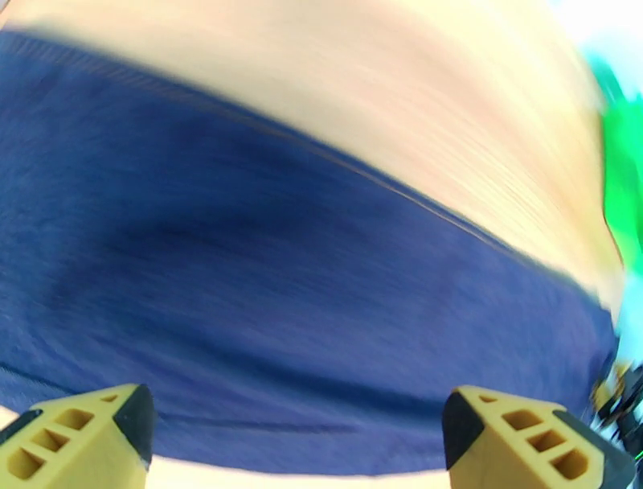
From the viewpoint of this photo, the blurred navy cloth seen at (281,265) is 152 millimeters away.
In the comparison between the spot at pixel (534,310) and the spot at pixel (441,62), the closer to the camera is the spot at pixel (441,62).
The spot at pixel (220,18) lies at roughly 131 millimeters from the camera.
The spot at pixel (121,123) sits 120 millimeters from the camera.
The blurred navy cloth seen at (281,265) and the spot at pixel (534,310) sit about 237 millimeters from each other.
